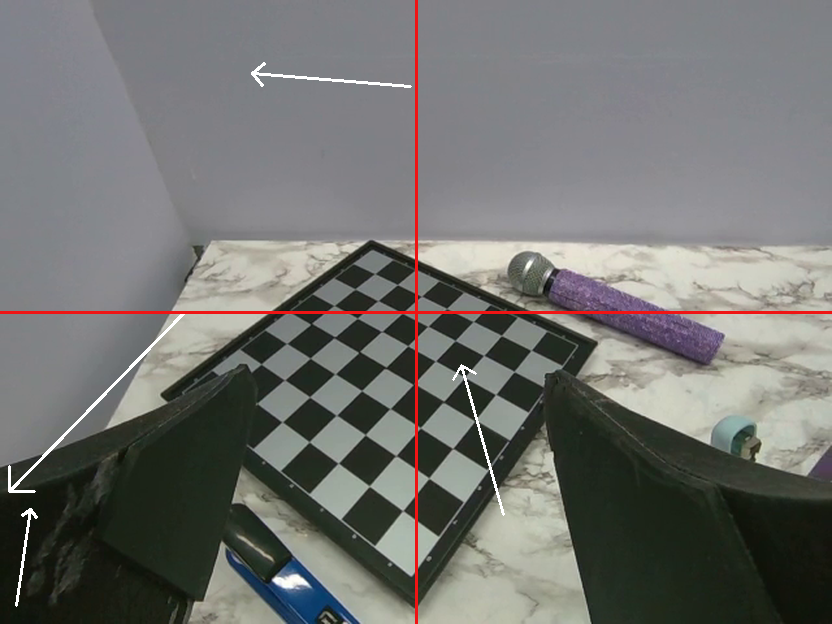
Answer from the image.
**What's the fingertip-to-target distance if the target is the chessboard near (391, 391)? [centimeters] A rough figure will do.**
35

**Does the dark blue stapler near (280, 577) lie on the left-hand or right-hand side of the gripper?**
left

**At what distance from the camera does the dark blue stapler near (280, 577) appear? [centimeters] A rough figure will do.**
35

